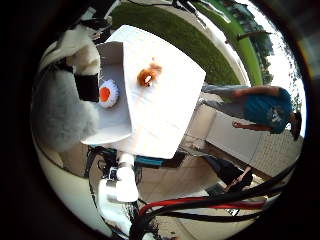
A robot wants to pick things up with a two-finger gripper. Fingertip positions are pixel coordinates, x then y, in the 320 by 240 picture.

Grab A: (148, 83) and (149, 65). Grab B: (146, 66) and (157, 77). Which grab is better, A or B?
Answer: B

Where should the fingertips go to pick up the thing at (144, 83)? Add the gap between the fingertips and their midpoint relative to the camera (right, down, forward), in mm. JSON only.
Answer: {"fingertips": [[141, 68], [156, 78]], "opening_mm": 89, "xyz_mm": [-87, -178, 336]}

